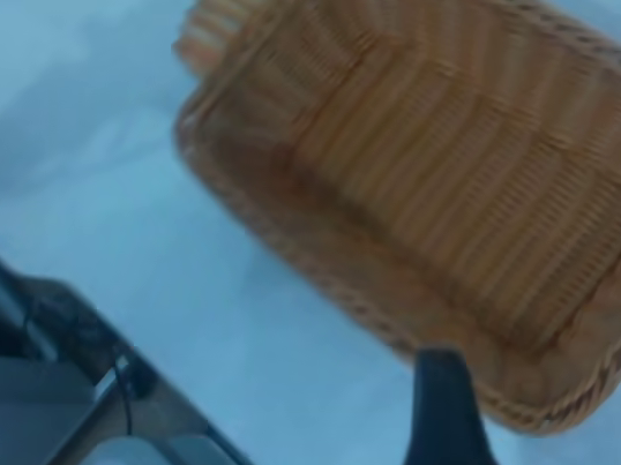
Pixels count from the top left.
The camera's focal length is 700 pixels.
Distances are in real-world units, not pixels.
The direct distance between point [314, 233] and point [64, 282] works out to 9 in.
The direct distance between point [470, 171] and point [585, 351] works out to 6 in.
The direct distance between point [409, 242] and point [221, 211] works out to 6 in.
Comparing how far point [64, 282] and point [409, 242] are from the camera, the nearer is point [409, 242].
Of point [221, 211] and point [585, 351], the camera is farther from point [221, 211].
